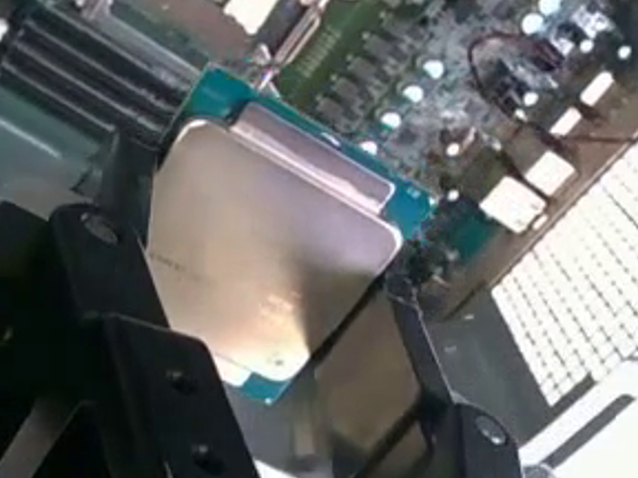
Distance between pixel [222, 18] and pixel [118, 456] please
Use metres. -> 0.286 m
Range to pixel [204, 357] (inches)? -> 3.6 in
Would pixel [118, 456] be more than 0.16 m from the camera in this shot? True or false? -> false
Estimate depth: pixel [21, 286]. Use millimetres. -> 100 mm
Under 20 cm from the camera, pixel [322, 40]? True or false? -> false
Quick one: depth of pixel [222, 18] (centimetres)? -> 34.2 cm
